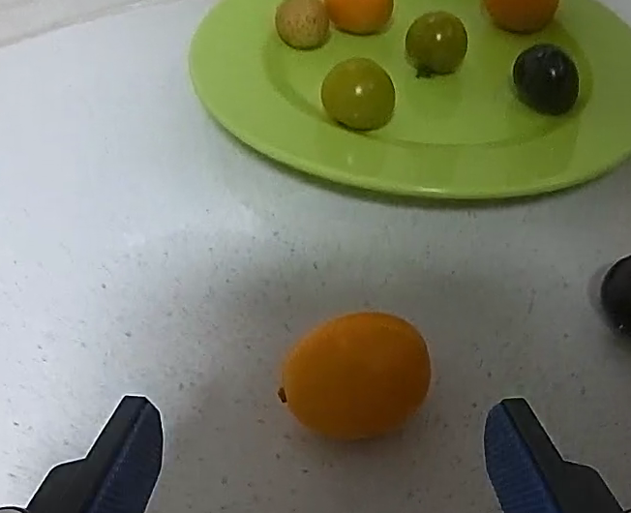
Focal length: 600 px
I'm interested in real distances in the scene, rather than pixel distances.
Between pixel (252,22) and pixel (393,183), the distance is fourteen centimetres.
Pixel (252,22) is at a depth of twenty-eight centimetres.
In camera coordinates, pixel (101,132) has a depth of twenty-five centimetres.
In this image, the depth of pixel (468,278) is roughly nineteen centimetres.
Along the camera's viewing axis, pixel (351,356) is fourteen centimetres out.
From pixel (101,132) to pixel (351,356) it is seventeen centimetres.
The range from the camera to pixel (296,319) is eighteen centimetres.
